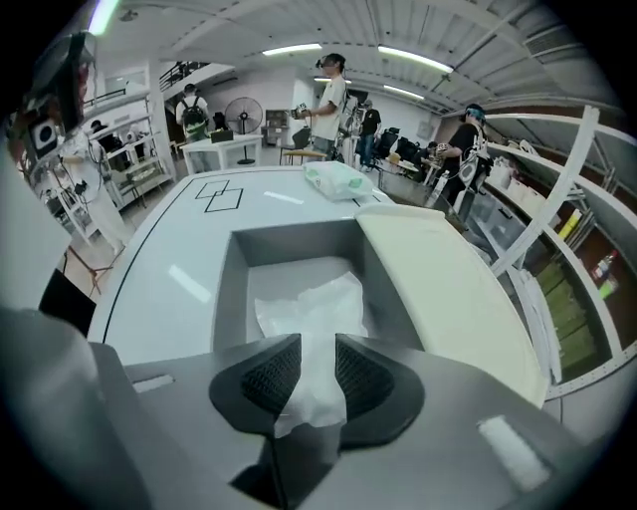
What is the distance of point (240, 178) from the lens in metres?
0.363

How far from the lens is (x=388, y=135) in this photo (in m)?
3.049

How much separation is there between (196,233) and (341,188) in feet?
0.934

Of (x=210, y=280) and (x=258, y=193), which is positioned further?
(x=258, y=193)

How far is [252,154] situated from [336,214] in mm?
4141

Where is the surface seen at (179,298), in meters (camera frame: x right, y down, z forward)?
(-0.160, 0.047, 0.135)

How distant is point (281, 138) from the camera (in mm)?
3863

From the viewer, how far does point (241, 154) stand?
2993 millimetres

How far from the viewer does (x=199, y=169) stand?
6.809 ft

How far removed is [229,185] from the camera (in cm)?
32.7

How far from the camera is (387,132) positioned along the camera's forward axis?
9.950 feet

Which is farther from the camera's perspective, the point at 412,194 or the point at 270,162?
the point at 270,162

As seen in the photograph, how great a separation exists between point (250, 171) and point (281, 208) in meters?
0.248

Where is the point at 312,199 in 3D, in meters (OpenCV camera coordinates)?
(-0.013, -0.127, 0.315)

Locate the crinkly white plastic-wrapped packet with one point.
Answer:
(309, 299)

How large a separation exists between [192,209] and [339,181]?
1.025ft

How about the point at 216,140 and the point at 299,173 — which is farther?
the point at 216,140

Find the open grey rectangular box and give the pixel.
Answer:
(231, 288)

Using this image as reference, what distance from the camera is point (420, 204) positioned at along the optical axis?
769mm
